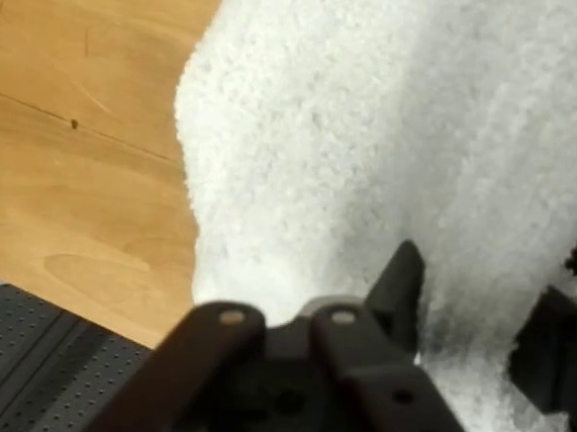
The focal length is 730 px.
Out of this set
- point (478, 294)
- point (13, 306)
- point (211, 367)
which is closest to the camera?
point (211, 367)

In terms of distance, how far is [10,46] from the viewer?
0.438 m

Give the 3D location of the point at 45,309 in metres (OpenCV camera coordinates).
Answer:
(-0.363, 0.140, 1.107)

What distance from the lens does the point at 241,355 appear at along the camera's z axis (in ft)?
0.378

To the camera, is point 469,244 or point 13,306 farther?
point 13,306

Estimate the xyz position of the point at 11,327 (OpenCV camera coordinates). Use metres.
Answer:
(-0.413, 0.166, 1.111)

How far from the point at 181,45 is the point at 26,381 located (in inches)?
30.33

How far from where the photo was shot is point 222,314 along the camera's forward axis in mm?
123

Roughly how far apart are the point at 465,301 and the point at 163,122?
301 millimetres

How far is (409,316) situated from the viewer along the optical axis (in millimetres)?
137

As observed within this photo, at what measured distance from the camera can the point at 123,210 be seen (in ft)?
1.500

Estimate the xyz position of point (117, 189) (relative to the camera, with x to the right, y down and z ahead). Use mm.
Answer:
(-105, -17, 452)

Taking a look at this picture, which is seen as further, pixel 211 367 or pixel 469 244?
pixel 469 244

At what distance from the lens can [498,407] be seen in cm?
14.4

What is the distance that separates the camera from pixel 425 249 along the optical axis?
14.7 centimetres

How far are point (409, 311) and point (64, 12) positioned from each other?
1.104 feet

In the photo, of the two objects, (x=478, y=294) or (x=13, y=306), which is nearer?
(x=478, y=294)

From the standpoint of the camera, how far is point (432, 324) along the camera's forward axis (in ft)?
0.464

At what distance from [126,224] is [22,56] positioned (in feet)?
0.390

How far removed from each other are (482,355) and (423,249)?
24 mm

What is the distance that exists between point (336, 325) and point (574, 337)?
0.043 m

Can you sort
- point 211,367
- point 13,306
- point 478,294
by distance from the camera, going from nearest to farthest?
1. point 211,367
2. point 478,294
3. point 13,306

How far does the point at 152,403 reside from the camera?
100mm
